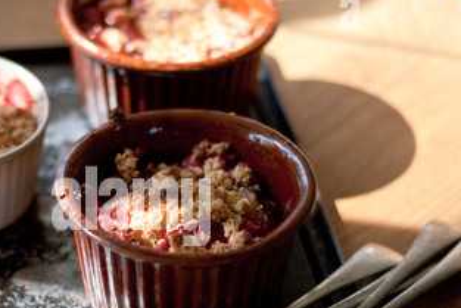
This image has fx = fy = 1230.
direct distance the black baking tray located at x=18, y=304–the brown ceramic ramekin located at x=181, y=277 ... 8.1 cm
